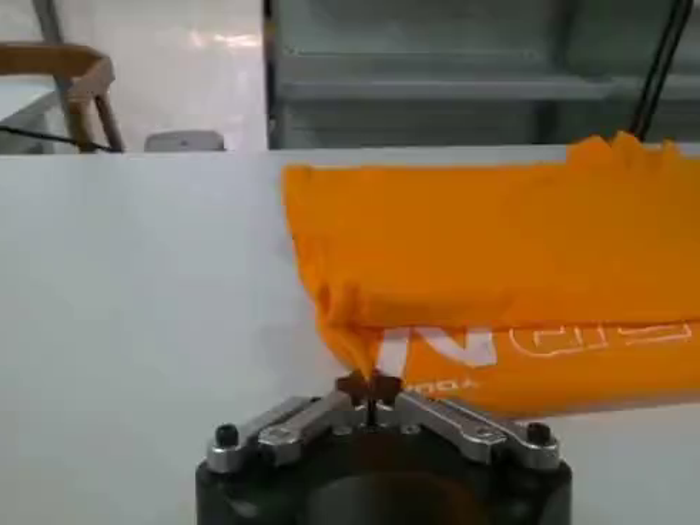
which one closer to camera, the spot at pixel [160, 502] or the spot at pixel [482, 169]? the spot at pixel [160, 502]
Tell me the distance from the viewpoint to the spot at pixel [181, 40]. 5.2 ft
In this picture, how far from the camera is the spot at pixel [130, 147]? 5.6 ft
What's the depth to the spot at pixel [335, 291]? 0.9 ft
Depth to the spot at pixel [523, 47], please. 5.1 ft
